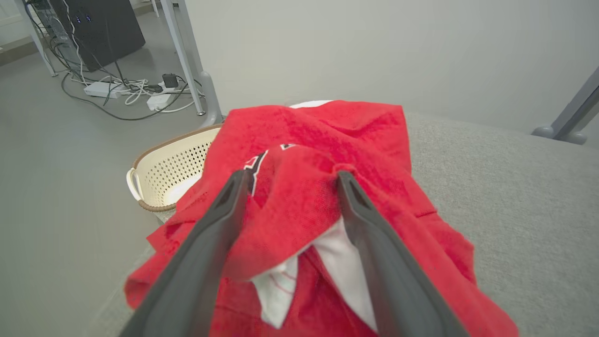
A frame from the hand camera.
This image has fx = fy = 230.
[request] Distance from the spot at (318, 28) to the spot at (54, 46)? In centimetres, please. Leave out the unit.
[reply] 181.3
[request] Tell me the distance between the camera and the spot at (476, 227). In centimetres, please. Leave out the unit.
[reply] 20.3
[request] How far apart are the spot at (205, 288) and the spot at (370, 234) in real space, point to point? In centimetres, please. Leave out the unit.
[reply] 5.0
